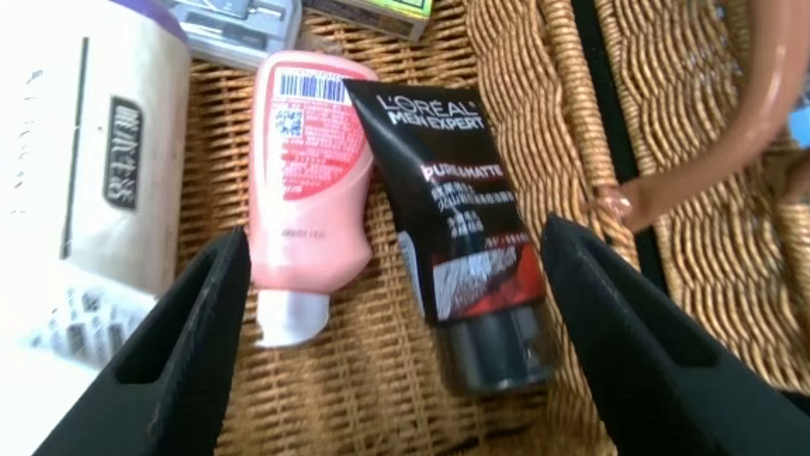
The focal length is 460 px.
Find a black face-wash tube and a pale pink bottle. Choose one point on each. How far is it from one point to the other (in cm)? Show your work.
Black face-wash tube: pixel (468, 251), depth ≈ 16.6 cm
Pale pink bottle: pixel (312, 156), depth ≈ 17.8 cm
Offset across the image ≈ 6.9 cm
Depth offset = 17.8 - 16.6 = 1.2 cm
Straight-line distance = sqrt(offset across the image^2 + depth offset^2) = sqrt(6.9^2 + 1.2^2) = 7.0 cm
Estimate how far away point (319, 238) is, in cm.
17.8
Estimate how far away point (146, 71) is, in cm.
15.0
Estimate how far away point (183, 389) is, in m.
0.07
